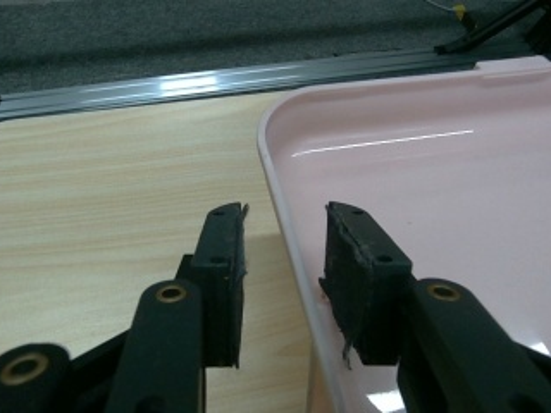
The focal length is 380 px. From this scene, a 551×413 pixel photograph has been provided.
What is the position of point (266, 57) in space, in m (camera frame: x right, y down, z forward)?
(-0.031, -0.467, 1.169)

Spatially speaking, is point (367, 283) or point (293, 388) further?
point (293, 388)

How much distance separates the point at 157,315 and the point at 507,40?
1559 millimetres

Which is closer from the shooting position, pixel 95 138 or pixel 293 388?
pixel 293 388

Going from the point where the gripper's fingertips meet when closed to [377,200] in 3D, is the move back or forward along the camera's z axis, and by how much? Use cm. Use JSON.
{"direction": "forward", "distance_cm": 6.5}

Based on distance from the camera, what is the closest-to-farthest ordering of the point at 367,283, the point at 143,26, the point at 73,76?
the point at 367,283 → the point at 73,76 → the point at 143,26

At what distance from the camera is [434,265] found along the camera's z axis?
0.580 ft

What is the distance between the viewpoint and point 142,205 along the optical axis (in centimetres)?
21.4

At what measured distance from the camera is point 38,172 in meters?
0.22

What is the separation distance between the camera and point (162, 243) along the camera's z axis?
0.673 feet

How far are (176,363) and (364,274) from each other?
41 millimetres

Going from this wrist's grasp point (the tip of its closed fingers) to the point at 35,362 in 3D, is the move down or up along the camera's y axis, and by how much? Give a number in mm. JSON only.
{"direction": "down", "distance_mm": 17}

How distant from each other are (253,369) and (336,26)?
130.0cm

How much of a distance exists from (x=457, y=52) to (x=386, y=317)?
137.6 centimetres

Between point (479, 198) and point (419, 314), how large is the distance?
14.8 centimetres

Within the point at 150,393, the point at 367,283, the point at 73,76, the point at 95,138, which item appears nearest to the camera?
the point at 150,393

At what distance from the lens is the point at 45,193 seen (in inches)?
8.31

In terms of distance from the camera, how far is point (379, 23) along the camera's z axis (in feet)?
4.25

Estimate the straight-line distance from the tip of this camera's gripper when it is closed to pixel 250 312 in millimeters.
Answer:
94

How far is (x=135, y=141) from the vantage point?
0.23m

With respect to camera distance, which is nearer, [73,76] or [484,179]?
[484,179]

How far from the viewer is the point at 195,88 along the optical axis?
104.5 cm

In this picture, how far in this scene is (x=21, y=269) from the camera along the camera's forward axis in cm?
19.1

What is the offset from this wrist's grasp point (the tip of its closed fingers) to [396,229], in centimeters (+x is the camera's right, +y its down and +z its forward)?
(5.3, 0.3, 6.5)

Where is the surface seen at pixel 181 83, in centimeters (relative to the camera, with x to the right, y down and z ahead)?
(-26.7, -35.0, 104.8)

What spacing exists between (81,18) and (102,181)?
48.48 inches

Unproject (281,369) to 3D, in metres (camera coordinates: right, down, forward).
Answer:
(0.003, 0.080, 0.183)
